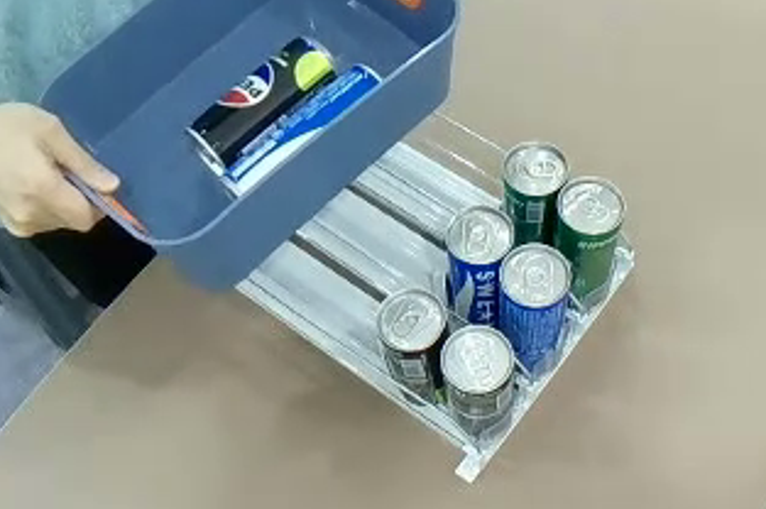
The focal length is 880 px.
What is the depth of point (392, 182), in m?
0.836
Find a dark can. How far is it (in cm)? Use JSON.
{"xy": [588, 223], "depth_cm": 64.9}
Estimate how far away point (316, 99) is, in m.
0.652
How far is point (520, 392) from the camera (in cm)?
72.3
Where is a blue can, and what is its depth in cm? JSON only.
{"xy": [534, 277], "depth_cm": 62.8}
